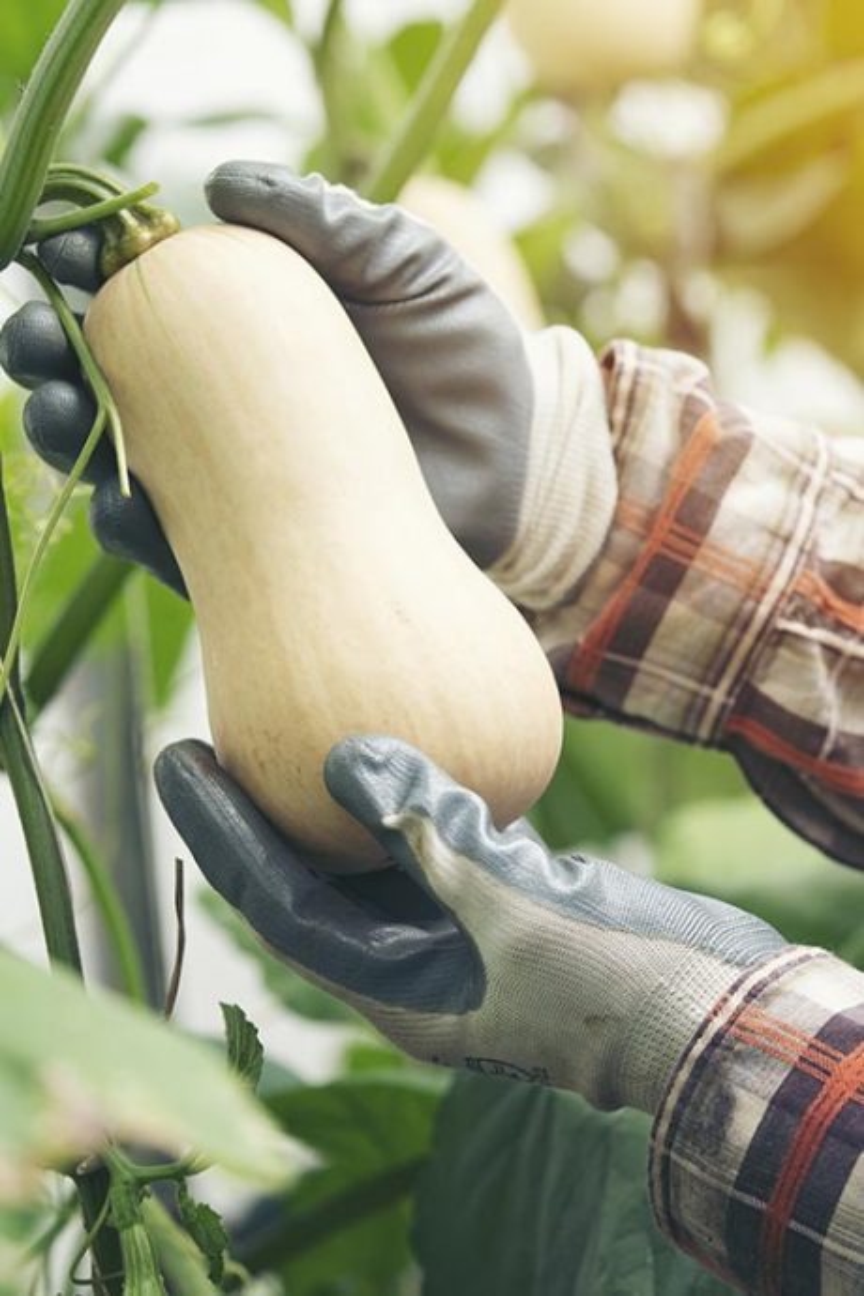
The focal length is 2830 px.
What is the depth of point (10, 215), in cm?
84.7
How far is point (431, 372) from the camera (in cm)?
101.6
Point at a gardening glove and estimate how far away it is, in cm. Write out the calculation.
Pixel: (472, 930)
Edges: (156, 784), (703, 1020)
Apparent span = sqrt((703 - 156)^2 + (1020 - 784)^2) = 596 px
True span: about 18.6 cm
Distance from the camera = focal length * true span / apparent span = 2830 * 18.6 / 596 = 88.3 cm
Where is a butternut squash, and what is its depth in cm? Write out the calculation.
Pixel: (312, 541)
Edges: (160, 243), (498, 823)
Apparent span = sqrt((498 - 160)^2 + (823 - 243)^2) = 671 px
True span: about 21.4 cm
Distance from the camera = focal length * true span / apparent span = 2830 * 21.4 / 671 = 90.3 cm
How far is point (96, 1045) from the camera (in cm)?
60.5
